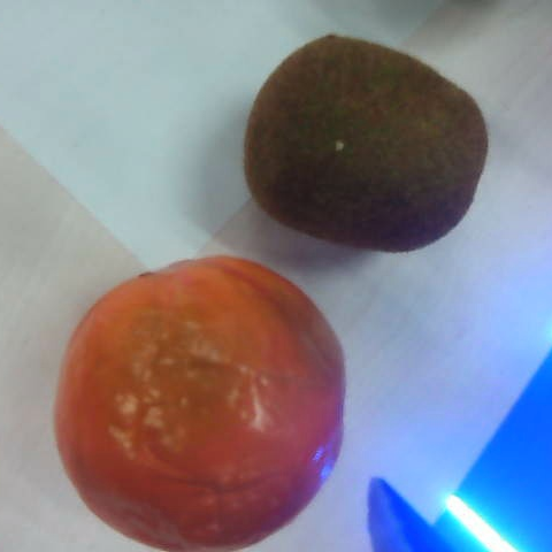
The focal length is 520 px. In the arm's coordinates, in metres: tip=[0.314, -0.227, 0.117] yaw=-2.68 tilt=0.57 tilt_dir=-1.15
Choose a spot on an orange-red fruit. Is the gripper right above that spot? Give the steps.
Orange-red fruit: at (201, 390)
Spot straight below the gripper: (170, 456)
Offset right in the image ≈ 0.006 m
Offset up in the image ≈ 0.014 m
Image right, in the arm's axes = (cos(yaw), sin(yaw)) = (cos(-2.68), sin(-2.68)) = (-0.895, -0.445)
Image up, in the arm's axes = (-sin(yaw), cos(yaw)) = (0.445, -0.895)
Move = offset right * image right + offset up * image up = 0.006 * (-0.895, -0.445) + 0.014 * (0.445, -0.895) = (0.001, -0.015) m
Target = tip + move = (0.314, -0.227) + (0.001, -0.015) = (0.315, -0.242) m
Length of the move = sqrt(0.001^2 + (-0.015)^2) = 0.015 m
Lined up (within 0.02 m)? 0.015 < 0.02, so yes
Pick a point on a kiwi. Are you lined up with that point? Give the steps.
Kiwi: at (365, 146)
Spot straight below the gripper: (170, 456)
Offset right in the image ≈ 0.049 m
Offset up in the image ≈ 0.076 m
Image right, in the arm's axes = (cos(yaw), sin(yaw)) = (cos(-2.68), sin(-2.68)) = (-0.895, -0.445)
Image up, in the arm's axes = (-sin(yaw), cos(yaw)) = (0.445, -0.895)
Move = offset right * image right + offset up * image up = 0.049 * (-0.895, -0.445) + 0.076 * (0.445, -0.895) = (-0.010, -0.090) m
Target = tip + move = (0.314, -0.227) + (-0.010, -0.090) = (0.304, -0.317) m
Length of the move = sqrt((-0.010)^2 + (-0.090)^2) = 0.091 m
Lined up (within 0.02 m)? 0.091 >= 0.02, so no
